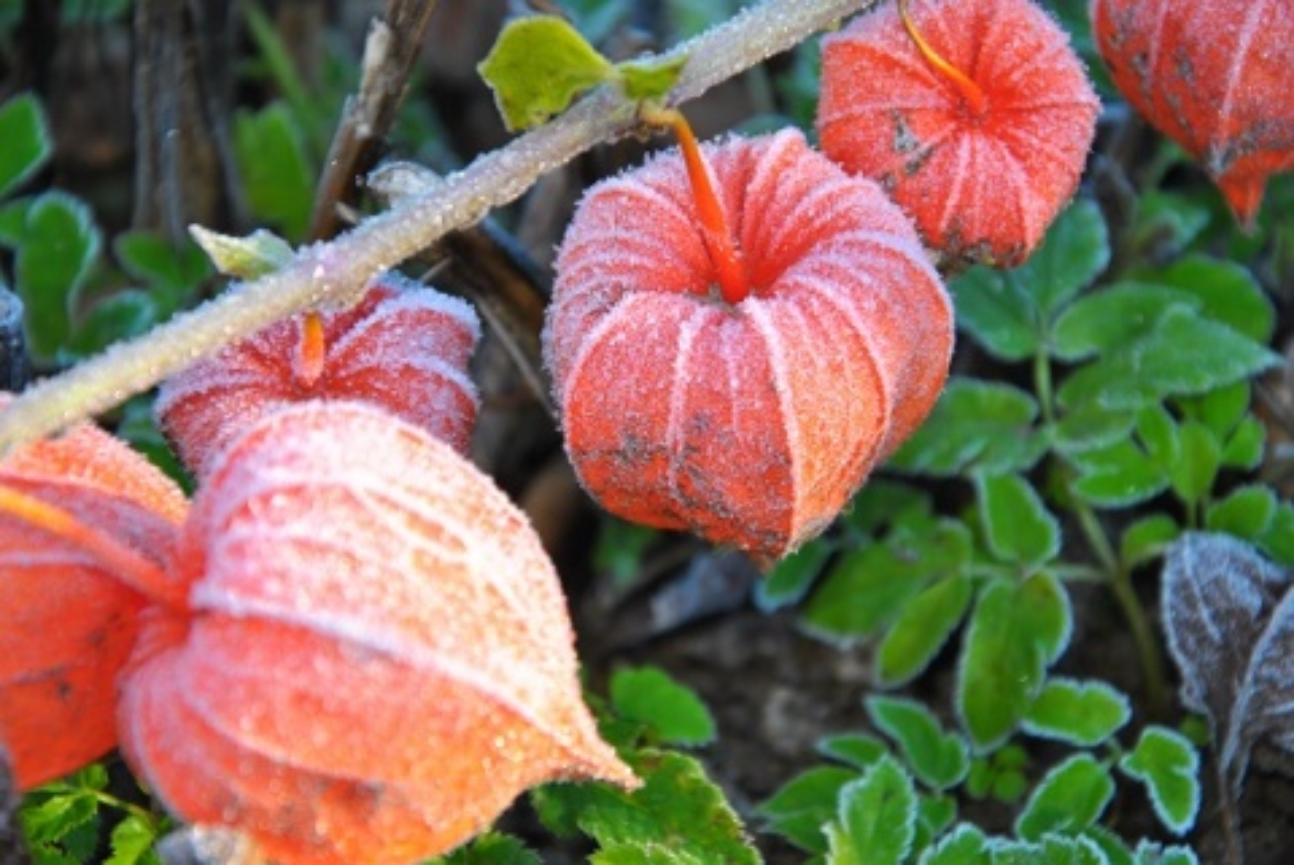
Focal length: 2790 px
What would you say the width of the green plant stem at (1112, 564) is in mm? Reply in plain English.

The estimated width of the green plant stem at (1112, 564) is 3 mm.

Can you estimate how wide the orange physalis pod at (357, 650) actually is in mm? Reply in plain English.

The real width of the orange physalis pod at (357, 650) is roughly 48 mm.

Which is at a greater distance from the camera, the orange physalis pod at (357, 650) or the green leaf at (1168, 365)? Reply in plain English.

Depth comparison of the orange physalis pod at (357, 650) and the green leaf at (1168, 365): the farther is the green leaf.

Can I get the width of the ribbed orange husk at (756, 359) in mm? Reply in plain English.

The ribbed orange husk at (756, 359) measures 49 mm across.

Depth to the ribbed orange husk at (756, 359), please. Report lengths in mm. Reply in plain English.

From the lens, the ribbed orange husk at (756, 359) is about 318 mm away.

The green leaf at (1168, 365) — how long is it in mm? Reply in plain English.

Physically, the green leaf at (1168, 365) is about 31 mm in length.

